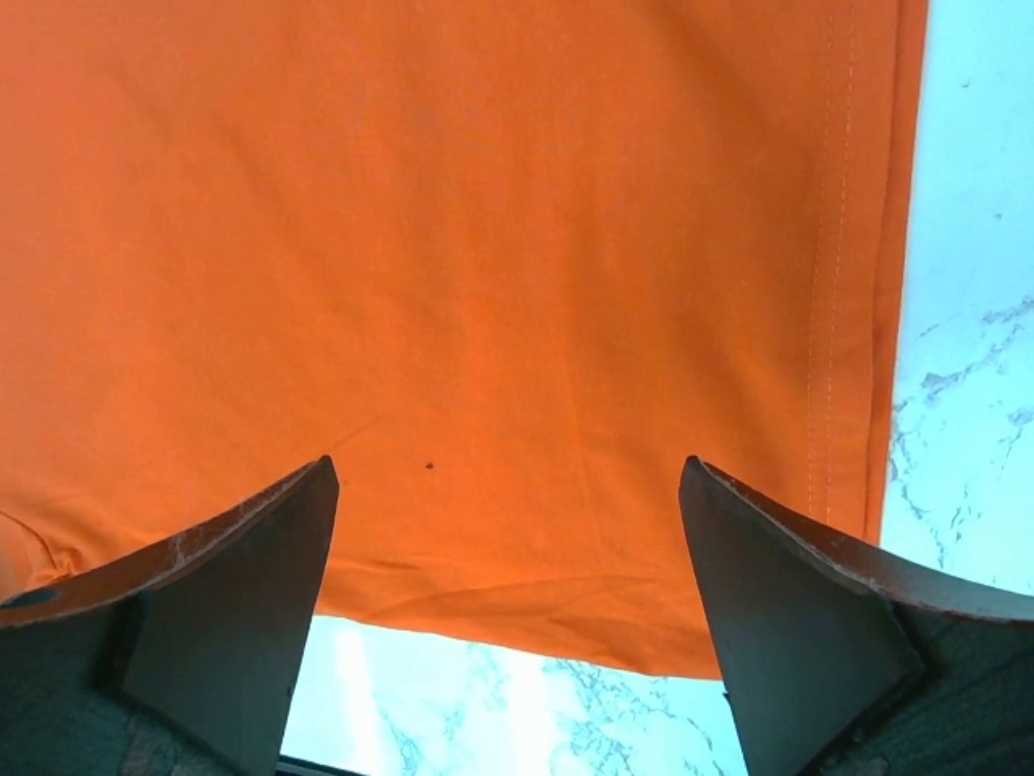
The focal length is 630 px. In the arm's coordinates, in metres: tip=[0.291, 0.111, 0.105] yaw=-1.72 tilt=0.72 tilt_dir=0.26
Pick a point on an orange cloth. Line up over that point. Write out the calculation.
Orange cloth: at (508, 257)
Going straight down, the gripper lands at: (588, 394)
Gap right in the image ≈ -0.031 m
Gap up in the image ≈ 0.049 m
Image right, in the arm's axes = (cos(yaw), sin(yaw)) = (cos(-1.72), sin(-1.72)) = (-0.149, -0.989)
Image up, in the arm's axes = (-sin(yaw), cos(yaw)) = (0.989, -0.149)
Move = gap right × image right + gap up × image up = -0.031 × (-0.149, -0.989) + 0.049 × (0.989, -0.149) = (0.053, 0.023) m
Goal = tip + move = (0.291, 0.111) + (0.053, 0.023) = (0.344, 0.134) m
Length of the move = √(0.053² + 0.023²) = 0.058 m
Lined up before moving (within 0.02 m)? 0.058 ≥ 0.02, so no
